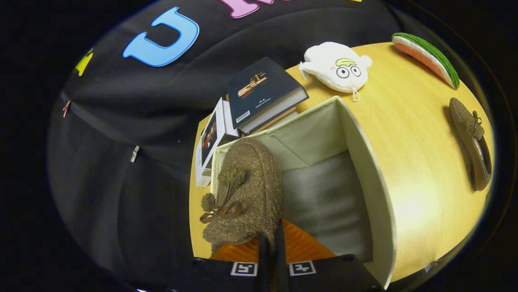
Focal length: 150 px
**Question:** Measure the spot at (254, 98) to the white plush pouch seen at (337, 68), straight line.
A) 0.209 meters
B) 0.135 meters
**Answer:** A)

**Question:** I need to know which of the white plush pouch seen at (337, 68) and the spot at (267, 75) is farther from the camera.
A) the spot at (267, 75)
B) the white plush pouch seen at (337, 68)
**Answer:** A)

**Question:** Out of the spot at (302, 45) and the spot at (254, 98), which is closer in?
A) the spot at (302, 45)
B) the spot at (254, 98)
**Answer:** B)

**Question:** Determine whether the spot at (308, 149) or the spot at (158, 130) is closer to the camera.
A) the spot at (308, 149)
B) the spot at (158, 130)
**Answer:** A)

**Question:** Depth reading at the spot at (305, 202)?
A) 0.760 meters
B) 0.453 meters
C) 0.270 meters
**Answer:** C)

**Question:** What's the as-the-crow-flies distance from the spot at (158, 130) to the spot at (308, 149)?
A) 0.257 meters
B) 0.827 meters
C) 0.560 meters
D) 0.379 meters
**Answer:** B)

